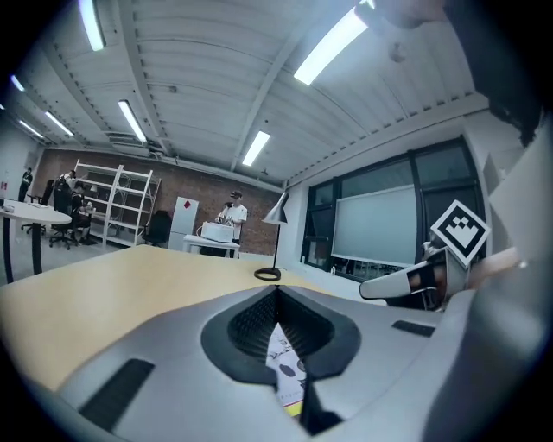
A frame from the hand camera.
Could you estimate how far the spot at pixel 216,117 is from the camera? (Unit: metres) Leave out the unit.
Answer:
1.90
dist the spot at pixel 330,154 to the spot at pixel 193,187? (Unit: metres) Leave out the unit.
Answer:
3.73
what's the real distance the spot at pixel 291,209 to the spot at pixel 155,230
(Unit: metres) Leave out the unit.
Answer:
3.87
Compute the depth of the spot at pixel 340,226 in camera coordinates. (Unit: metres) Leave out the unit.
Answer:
2.63
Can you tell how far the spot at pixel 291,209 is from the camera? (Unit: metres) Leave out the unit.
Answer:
3.96
